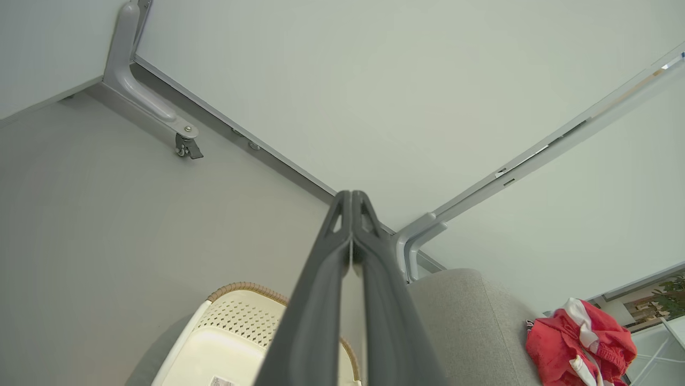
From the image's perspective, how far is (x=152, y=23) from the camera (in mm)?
567

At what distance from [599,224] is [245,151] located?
4.036ft

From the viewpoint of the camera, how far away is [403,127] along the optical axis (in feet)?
2.318

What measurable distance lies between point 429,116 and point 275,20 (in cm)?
43.1

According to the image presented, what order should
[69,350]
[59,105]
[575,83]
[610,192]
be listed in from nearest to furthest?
[69,350], [59,105], [575,83], [610,192]

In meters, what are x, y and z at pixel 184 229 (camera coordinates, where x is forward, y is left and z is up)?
(0.542, 0.329, -0.092)

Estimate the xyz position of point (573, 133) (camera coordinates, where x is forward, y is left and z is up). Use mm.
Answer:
(703, -635, 142)

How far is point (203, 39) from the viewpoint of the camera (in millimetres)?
586

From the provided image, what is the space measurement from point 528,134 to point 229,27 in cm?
79.8

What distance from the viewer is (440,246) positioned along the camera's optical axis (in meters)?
1.010

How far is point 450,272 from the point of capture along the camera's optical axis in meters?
0.675

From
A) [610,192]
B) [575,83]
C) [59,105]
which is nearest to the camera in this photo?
[59,105]

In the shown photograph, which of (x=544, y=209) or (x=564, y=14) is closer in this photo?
(x=564, y=14)

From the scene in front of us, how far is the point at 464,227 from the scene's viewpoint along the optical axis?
3.072 ft

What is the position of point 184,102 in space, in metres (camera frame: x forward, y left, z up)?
(0.723, 0.442, 0.231)

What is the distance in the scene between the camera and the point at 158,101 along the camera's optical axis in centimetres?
56.8

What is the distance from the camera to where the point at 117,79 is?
0.514m

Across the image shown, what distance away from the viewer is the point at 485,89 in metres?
0.635

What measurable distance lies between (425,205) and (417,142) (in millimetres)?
247

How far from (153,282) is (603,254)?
1470 millimetres

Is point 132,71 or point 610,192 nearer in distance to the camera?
point 132,71

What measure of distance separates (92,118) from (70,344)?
0.443 meters

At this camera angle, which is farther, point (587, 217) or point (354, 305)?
point (587, 217)
